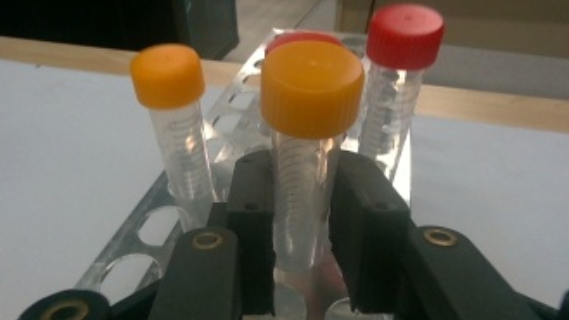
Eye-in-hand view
If I nudge the orange-capped tube at (312, 70) closer to the orange cap at (166, 71), which way does it travel in the photo, left or right?
left
Someone behind the camera has a finger on the orange-capped tube at (312, 70). Should I tell them to slide it right or left to reach the orange cap at (166, 71)?
left
Suppose a person claims the orange-capped tube at (312, 70) is farther from the lens than the orange cap at (166, 71). Is that person right or wrong?
wrong
